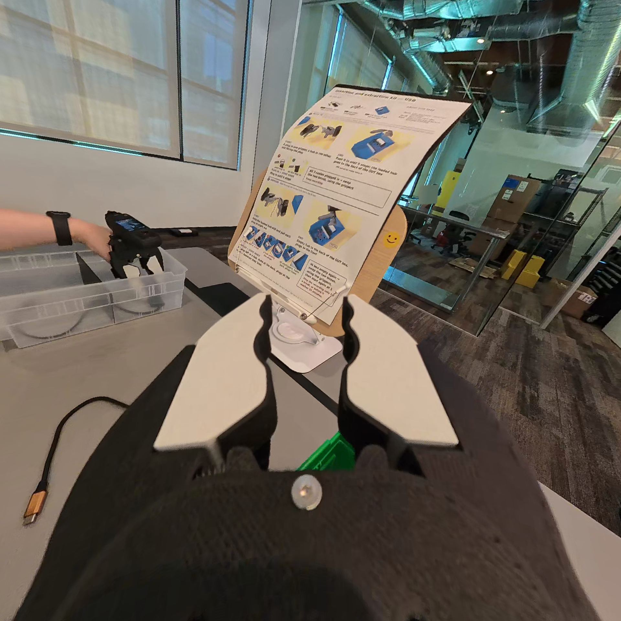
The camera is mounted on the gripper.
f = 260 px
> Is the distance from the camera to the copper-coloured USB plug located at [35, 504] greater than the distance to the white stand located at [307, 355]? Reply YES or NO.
NO
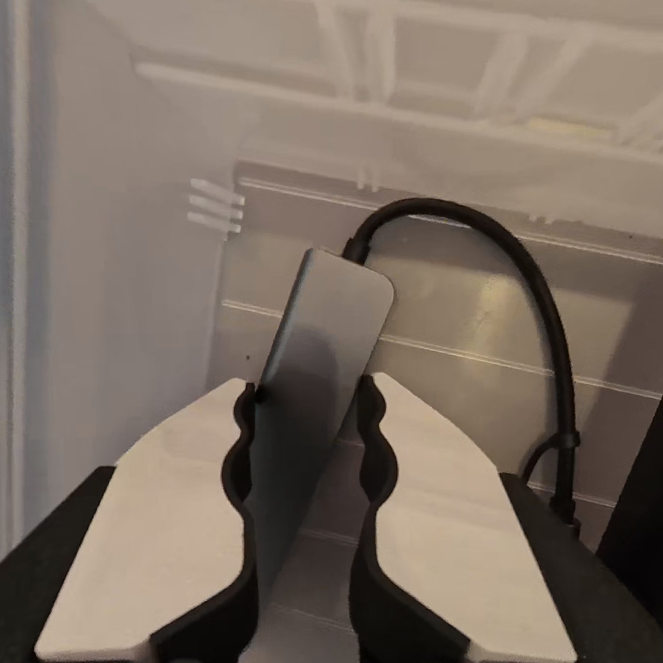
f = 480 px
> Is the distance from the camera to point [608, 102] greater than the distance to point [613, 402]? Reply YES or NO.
NO
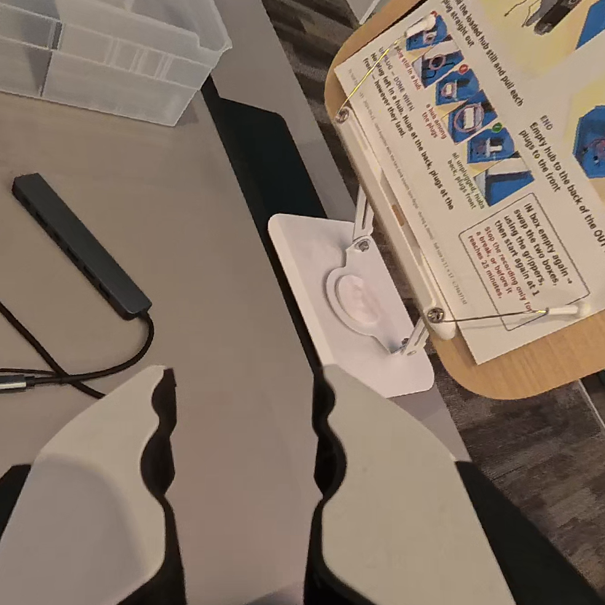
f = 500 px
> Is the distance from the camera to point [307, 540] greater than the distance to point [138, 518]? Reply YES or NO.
YES
